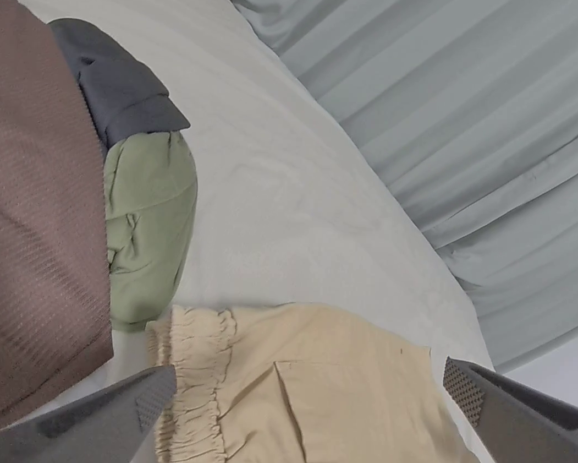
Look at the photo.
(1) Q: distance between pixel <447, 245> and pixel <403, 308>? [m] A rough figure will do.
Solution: around 0.95 m
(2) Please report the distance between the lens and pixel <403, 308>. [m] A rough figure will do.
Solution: around 0.50 m
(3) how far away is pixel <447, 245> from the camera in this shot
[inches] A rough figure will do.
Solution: around 50 in
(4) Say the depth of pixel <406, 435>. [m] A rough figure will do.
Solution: around 0.26 m
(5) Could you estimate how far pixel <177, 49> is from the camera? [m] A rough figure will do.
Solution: around 0.36 m
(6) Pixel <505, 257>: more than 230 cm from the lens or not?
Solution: no
